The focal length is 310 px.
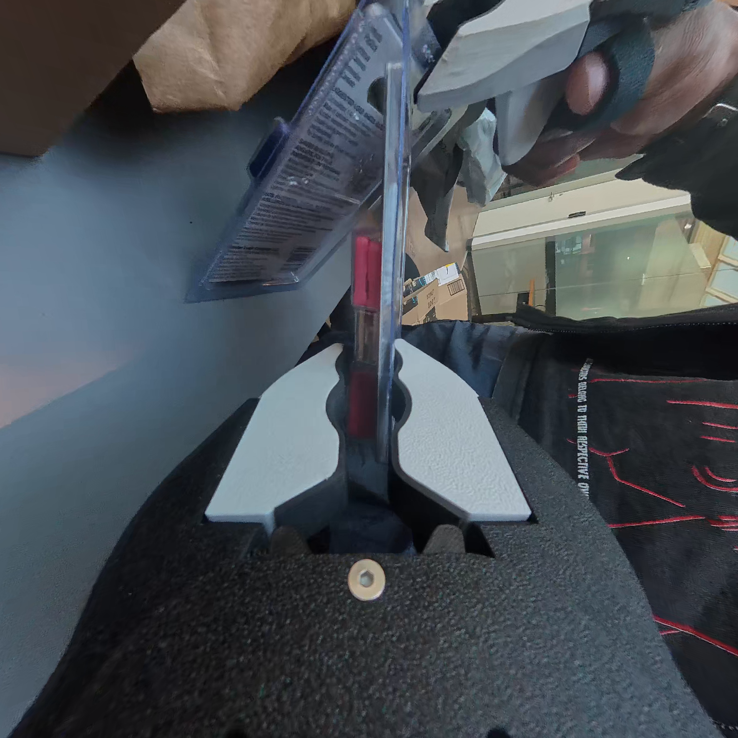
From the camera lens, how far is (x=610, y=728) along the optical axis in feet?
0.12

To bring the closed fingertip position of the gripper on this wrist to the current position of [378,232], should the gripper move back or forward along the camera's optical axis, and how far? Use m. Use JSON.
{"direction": "back", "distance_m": 0.043}

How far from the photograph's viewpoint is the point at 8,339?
4.15 inches

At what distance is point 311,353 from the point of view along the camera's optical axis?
24.5 cm

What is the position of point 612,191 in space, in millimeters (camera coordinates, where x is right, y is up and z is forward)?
(2728, 1992, 3469)

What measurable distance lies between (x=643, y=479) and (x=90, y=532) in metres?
0.25

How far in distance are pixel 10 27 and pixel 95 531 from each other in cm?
15.3

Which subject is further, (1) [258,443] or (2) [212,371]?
(2) [212,371]

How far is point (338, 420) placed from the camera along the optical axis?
106 mm

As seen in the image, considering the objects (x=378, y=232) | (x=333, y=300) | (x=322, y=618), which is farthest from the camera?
(x=333, y=300)

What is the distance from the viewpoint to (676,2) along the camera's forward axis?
0.10 meters

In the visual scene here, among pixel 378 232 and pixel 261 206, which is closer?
pixel 378 232

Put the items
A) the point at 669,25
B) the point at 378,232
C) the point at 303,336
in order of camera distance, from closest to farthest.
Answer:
1. the point at 378,232
2. the point at 669,25
3. the point at 303,336

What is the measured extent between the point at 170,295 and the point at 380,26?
0.13 metres

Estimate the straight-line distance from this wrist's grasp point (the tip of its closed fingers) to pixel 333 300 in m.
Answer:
0.13

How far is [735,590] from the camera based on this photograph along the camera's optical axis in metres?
0.12

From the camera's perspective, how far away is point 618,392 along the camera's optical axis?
179mm

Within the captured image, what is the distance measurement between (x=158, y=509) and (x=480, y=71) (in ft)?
0.54

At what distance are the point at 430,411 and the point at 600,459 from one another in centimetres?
13.5

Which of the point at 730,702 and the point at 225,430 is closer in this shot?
the point at 225,430

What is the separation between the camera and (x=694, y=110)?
0.17 m

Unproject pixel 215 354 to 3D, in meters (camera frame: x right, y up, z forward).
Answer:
(-0.084, 0.008, 0.170)

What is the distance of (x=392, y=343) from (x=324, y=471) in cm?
5.0

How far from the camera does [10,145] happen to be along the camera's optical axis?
10.0 cm

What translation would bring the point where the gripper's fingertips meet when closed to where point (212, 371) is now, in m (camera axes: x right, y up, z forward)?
(-0.085, -0.011, 0.025)

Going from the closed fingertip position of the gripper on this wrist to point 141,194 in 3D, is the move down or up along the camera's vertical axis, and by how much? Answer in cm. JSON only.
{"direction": "up", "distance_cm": 6.9}

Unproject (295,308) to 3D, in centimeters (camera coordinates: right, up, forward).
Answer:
(-5.3, 4.4, 22.4)
